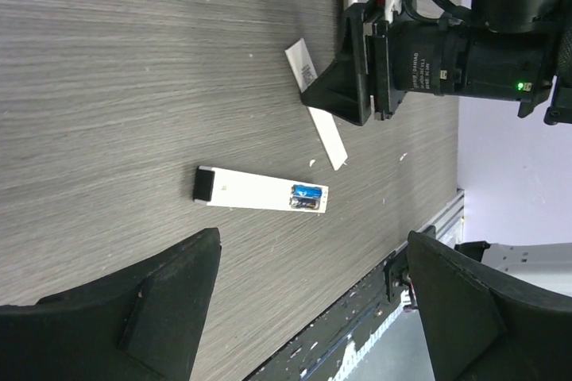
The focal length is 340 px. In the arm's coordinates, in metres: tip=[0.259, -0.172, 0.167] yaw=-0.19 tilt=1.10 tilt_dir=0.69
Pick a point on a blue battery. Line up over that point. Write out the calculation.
Blue battery: pixel (307, 192)
Spot straight below the gripper: (145, 201)
Error right in the image: about 0.154 m
Error up in the image: about -0.006 m, after correcting for the viewing angle (in raw pixels, the point is above the landing spot)
Image right, in the arm's axes = (cos(yaw), sin(yaw)) = (cos(-0.19), sin(-0.19)) = (0.982, -0.189)
Image up, in the arm's axes = (-sin(yaw), cos(yaw)) = (0.189, 0.982)
Move = error right * image right + error up * image up = 0.154 * (0.982, -0.189) + (-0.006) * (0.189, 0.982) = (0.150, -0.035) m
New position = tip + move = (0.259, -0.172) + (0.150, -0.035) = (0.409, -0.207) m
Distance to move = sqrt(0.150^2 + (-0.035)^2) = 0.154 m
Lined up before moving (within 0.02 m)? 0.154 >= 0.02, so no
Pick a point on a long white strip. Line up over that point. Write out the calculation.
Long white strip: pixel (300, 63)
Spot straight below the gripper: (145, 201)
Error right in the image: about 0.162 m
Error up in the image: about 0.126 m
Image right, in the arm's axes = (cos(yaw), sin(yaw)) = (cos(-0.19), sin(-0.19)) = (0.982, -0.189)
Image up, in the arm's axes = (-sin(yaw), cos(yaw)) = (0.189, 0.982)
Move = error right * image right + error up * image up = 0.162 * (0.982, -0.189) + 0.126 * (0.189, 0.982) = (0.183, 0.093) m
New position = tip + move = (0.259, -0.172) + (0.183, 0.093) = (0.442, -0.079) m
Distance to move = sqrt(0.183^2 + 0.093^2) = 0.205 m
Lined up before moving (within 0.02 m)? 0.205 >= 0.02, so no
